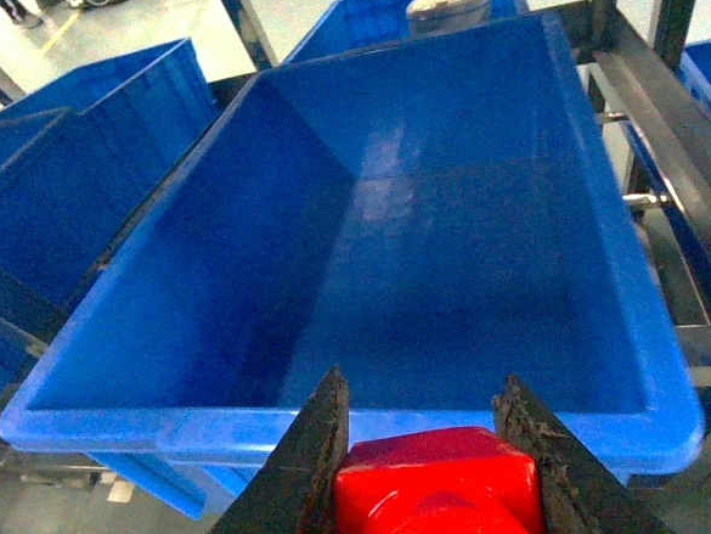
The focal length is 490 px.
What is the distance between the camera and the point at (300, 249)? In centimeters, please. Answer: Approximately 60.1 centimeters.
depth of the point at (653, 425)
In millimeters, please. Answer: Depth: 178 millimeters.
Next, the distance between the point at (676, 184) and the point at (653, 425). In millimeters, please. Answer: That's roughly 442 millimeters.
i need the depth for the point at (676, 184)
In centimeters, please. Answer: Approximately 51.7 centimeters.
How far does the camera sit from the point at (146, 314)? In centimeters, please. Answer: Somewhere near 37.7 centimeters.
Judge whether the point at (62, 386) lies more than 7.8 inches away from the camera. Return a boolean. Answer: true
